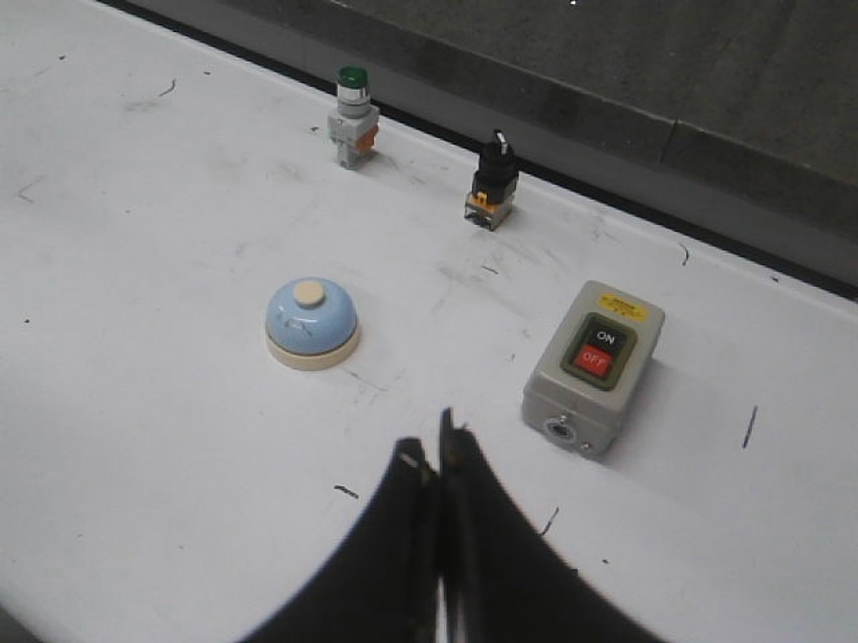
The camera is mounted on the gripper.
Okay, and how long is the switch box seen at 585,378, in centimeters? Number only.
10.7
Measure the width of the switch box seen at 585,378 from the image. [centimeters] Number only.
5.5
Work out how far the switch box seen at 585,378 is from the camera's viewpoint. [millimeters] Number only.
375
